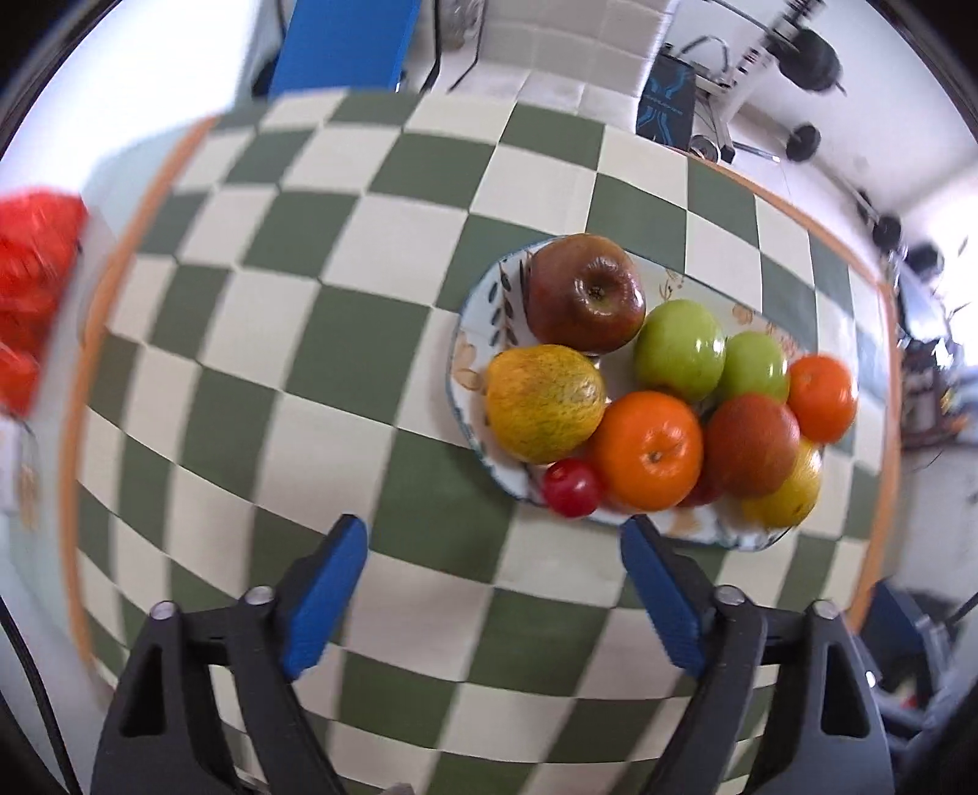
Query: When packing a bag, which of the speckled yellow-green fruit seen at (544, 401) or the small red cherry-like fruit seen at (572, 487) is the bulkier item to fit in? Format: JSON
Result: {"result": "the speckled yellow-green fruit"}
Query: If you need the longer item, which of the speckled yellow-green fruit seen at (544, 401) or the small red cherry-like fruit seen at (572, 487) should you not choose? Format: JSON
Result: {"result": "the small red cherry-like fruit"}
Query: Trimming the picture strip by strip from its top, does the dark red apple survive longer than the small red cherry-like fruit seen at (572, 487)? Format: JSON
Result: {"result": "no"}
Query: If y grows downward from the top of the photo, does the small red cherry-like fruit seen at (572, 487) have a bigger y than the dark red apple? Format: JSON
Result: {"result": "yes"}
